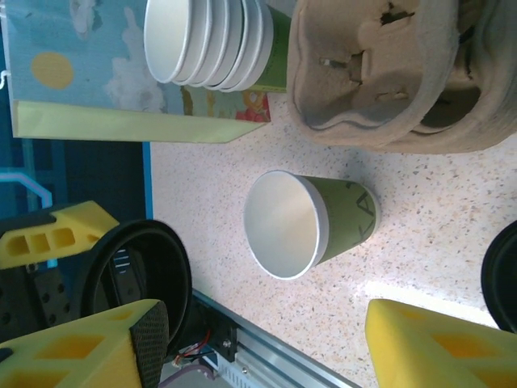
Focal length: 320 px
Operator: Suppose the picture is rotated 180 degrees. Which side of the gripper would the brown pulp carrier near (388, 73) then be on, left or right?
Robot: left
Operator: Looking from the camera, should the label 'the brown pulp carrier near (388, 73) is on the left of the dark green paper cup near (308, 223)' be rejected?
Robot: yes
